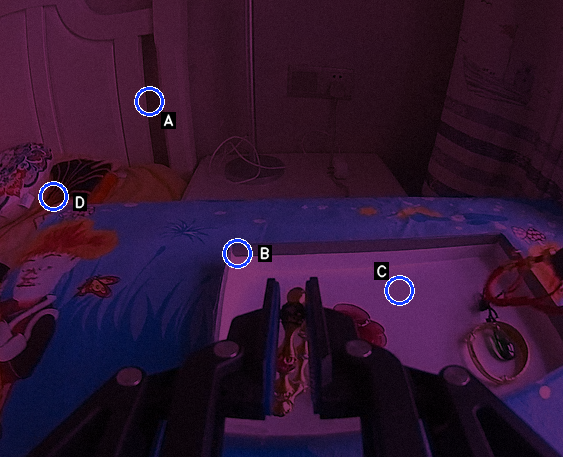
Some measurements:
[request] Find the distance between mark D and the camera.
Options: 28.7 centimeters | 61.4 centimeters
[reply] 61.4 centimeters
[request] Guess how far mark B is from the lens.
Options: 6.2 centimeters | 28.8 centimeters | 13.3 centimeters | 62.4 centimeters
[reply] 28.8 centimeters
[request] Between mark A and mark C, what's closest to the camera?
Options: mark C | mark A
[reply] mark C
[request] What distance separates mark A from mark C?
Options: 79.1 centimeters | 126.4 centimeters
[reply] 79.1 centimeters
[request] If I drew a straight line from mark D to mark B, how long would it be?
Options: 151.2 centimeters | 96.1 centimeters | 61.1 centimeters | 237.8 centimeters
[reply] 61.1 centimeters
